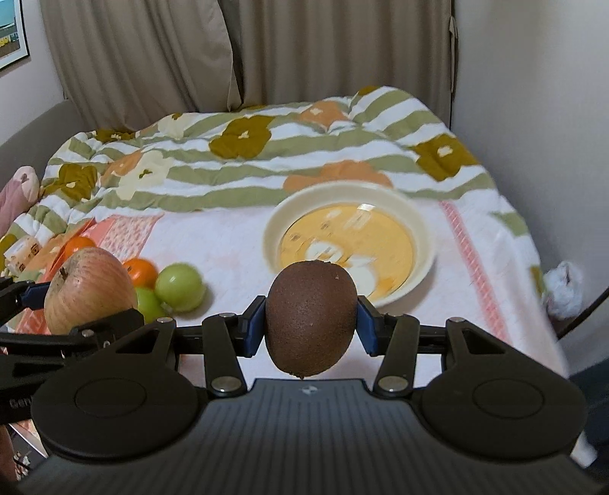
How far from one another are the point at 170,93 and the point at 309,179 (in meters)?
1.004

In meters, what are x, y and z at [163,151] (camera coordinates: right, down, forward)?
(-0.581, -0.331, 1.004)

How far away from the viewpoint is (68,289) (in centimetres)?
11.8

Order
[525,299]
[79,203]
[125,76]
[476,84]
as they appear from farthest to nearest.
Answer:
1. [125,76]
2. [476,84]
3. [79,203]
4. [525,299]

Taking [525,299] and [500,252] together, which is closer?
[525,299]

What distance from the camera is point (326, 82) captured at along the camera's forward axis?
1.251 m

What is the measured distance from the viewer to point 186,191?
828mm

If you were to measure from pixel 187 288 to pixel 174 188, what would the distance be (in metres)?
0.672

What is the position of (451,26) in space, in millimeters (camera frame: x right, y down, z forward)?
(657, -948, 908)

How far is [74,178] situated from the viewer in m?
0.914

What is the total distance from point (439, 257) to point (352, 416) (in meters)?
0.312

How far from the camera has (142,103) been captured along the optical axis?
1.290 metres

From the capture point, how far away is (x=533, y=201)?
2.353 feet

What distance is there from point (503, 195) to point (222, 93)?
1271 mm

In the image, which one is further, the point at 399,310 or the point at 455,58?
the point at 455,58

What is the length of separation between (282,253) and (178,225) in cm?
19.0

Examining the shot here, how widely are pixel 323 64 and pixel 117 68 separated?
1140mm

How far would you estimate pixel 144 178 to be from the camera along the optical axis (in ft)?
2.901

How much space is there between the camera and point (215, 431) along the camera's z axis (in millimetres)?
42

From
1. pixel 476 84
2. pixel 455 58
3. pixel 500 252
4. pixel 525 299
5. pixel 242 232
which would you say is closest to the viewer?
pixel 525 299

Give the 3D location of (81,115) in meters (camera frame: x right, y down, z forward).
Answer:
(-1.418, -0.739, 1.236)

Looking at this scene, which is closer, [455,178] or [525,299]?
[525,299]

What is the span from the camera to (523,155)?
28.94 inches
